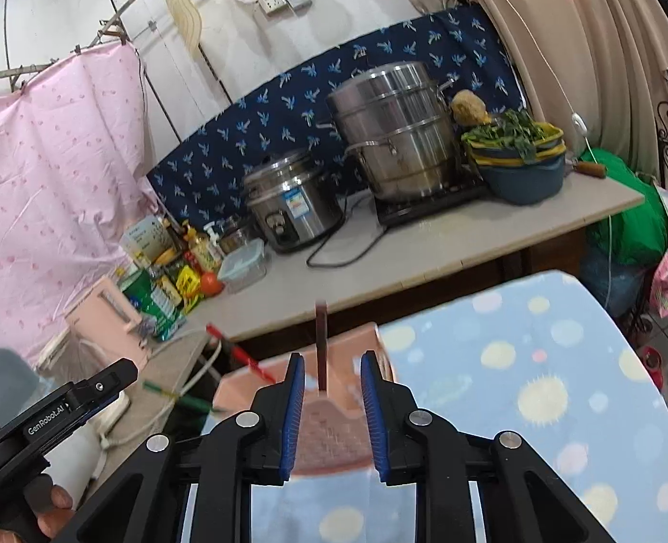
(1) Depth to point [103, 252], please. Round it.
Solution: It's about 81 centimeters away.
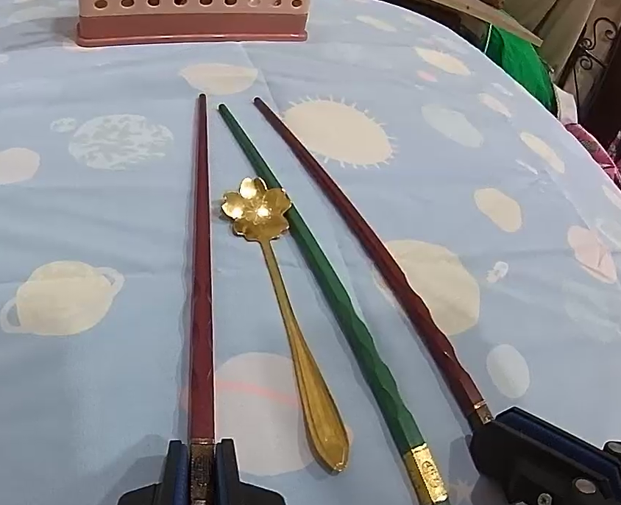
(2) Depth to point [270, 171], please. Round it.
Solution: It's about 21 centimeters away.
